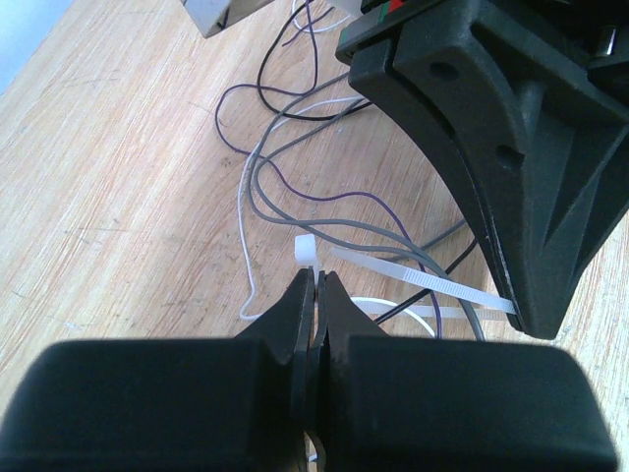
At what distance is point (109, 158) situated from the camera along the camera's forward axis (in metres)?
0.342

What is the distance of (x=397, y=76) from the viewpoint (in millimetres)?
109

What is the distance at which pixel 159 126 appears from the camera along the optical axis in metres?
0.341

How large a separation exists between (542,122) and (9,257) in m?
0.394

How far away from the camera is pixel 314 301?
0.109 metres

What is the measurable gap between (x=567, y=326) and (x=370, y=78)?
6.34 inches

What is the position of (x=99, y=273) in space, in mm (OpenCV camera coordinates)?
(-163, 28, 289)

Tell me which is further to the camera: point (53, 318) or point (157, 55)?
point (157, 55)

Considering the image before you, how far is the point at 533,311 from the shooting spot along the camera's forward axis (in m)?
0.136

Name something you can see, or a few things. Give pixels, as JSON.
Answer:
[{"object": "zip tie", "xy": [423, 280]}]

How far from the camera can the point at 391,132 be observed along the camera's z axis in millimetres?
267

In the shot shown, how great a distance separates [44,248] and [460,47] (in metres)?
0.351

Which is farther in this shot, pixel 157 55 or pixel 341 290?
pixel 157 55

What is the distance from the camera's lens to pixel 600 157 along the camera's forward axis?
0.392ft

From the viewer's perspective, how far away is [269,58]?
0.336 m

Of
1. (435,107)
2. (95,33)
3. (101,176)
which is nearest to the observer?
(435,107)

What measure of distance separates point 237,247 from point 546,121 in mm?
197

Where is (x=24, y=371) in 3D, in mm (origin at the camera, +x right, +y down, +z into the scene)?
(-207, 95, 271)
